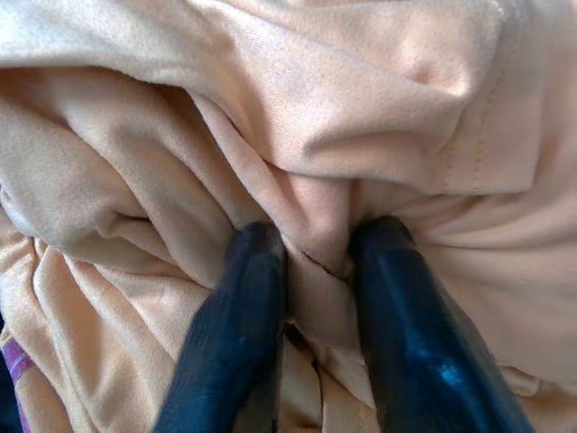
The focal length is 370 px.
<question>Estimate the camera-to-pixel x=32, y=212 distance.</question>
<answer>78 mm</answer>
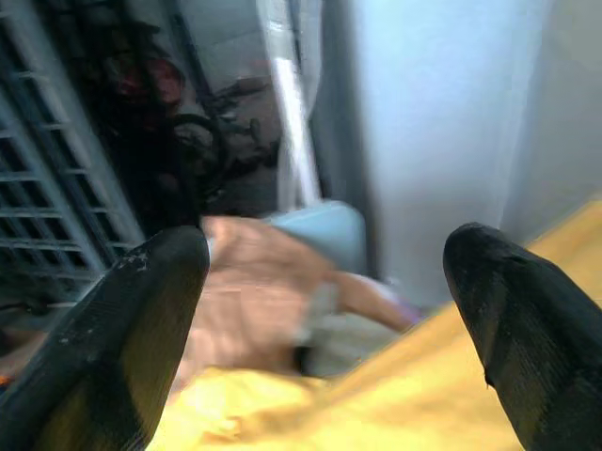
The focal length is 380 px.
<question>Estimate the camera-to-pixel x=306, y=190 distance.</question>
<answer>1027 mm</answer>
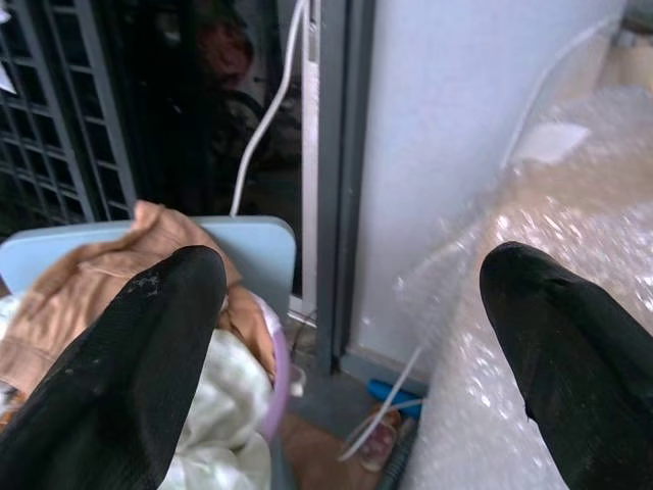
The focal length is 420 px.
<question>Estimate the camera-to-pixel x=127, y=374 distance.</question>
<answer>58 mm</answer>
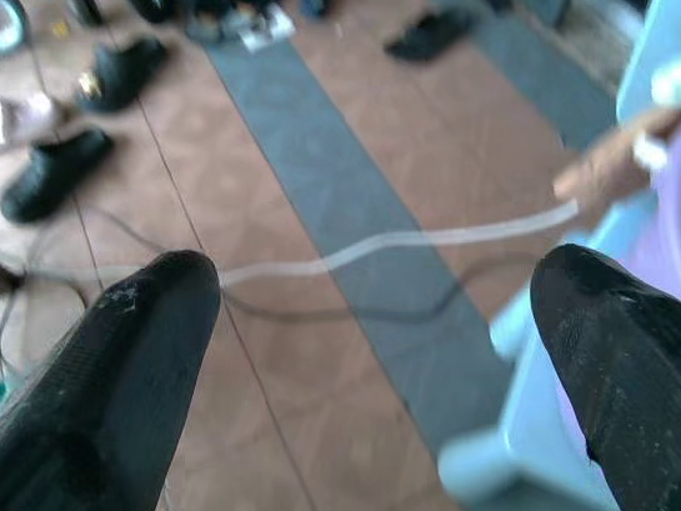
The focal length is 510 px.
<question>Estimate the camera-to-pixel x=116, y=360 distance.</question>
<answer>63 mm</answer>
